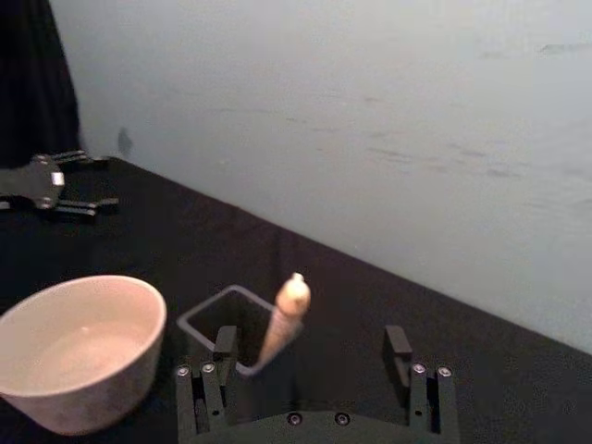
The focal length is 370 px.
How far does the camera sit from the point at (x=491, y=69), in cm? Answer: Somewhere near 35.3 cm.
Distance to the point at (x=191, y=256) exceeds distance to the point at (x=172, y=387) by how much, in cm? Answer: The point at (x=191, y=256) is 19.0 cm farther back.
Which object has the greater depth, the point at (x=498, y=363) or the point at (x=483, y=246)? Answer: It would be the point at (x=483, y=246).
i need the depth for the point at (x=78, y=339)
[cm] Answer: It's roughly 34.0 cm from the lens.
